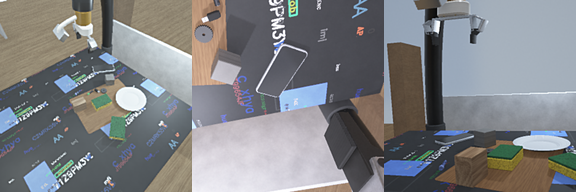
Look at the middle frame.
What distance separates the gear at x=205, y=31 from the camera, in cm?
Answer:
Roughly 35.5 cm.
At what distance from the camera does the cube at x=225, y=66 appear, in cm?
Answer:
Roughly 37.4 cm.
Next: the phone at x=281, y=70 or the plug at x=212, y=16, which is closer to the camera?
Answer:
the plug
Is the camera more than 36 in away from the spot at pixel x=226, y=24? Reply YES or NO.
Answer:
NO
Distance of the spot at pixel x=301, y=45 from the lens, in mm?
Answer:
It's roughly 453 mm from the lens.
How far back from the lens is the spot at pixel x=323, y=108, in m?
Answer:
The depth is 0.645 m.
